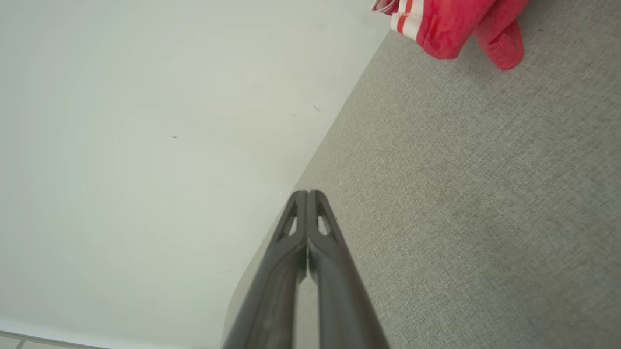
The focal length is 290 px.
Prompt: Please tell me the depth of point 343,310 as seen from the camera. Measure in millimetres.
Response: About 62 mm.

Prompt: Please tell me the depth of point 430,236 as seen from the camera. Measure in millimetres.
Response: About 182 mm.

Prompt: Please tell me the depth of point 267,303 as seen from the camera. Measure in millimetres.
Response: About 62 mm.

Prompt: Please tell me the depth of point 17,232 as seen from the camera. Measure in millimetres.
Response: About 685 mm.

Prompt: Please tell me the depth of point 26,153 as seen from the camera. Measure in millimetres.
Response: About 576 mm.

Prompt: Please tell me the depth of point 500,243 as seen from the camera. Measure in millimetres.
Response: About 143 mm.

